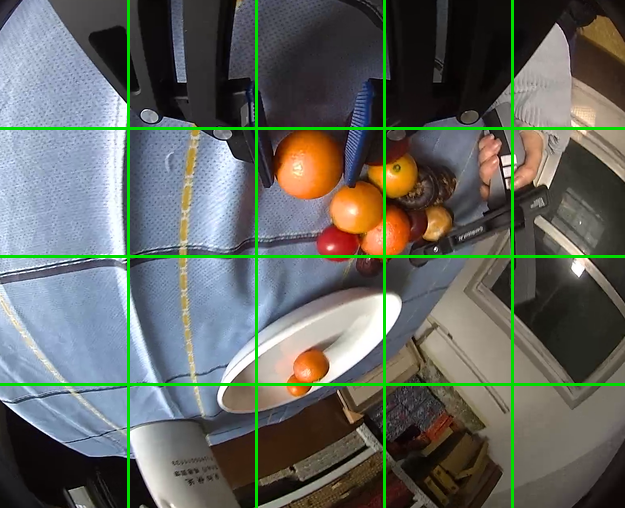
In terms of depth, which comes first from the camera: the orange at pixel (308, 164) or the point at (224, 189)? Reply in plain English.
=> The nearer to the camera, of the orange at pixel (308, 164) and the point at (224, 189), is the orange at pixel (308, 164).
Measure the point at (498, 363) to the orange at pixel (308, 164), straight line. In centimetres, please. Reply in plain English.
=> The vector from the point at (498, 363) to the orange at pixel (308, 164) has a length of 161 cm.
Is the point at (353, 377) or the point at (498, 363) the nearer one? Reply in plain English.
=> Comparing how far the point at (353, 377) and the point at (498, 363) are from the camera, the nearer is the point at (353, 377).
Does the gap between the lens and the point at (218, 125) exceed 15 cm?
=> nope
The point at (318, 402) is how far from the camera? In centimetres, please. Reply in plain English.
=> The estimated depth of the point at (318, 402) from the camera is 112 cm.
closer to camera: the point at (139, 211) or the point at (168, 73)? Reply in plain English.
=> For the point at (139, 211) versus the point at (168, 73), closer to the camera is the point at (168, 73).
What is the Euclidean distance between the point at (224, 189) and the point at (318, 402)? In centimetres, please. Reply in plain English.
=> The straight-line distance between the point at (224, 189) and the point at (318, 402) is 128 cm.
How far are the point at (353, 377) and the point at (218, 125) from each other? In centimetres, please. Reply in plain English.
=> The distance separating the point at (353, 377) and the point at (218, 125) is roughly 70 cm.
